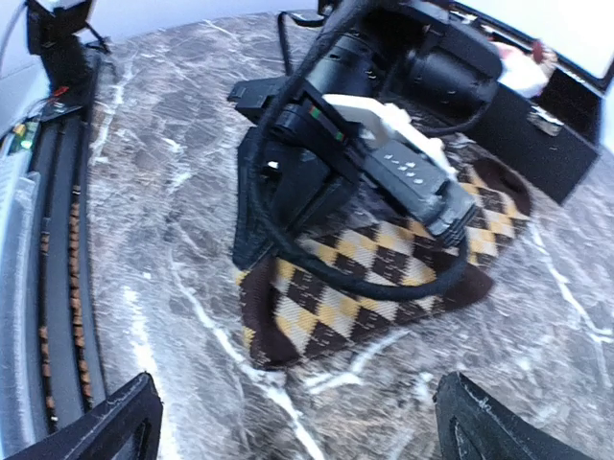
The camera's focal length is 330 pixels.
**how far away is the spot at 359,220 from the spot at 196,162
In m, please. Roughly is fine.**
0.14

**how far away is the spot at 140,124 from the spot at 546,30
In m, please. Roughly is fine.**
0.59

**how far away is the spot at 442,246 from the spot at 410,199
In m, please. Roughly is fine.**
0.11

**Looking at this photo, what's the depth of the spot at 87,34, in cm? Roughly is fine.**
47

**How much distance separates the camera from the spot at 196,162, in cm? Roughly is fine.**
27

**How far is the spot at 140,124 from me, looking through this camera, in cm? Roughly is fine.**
30

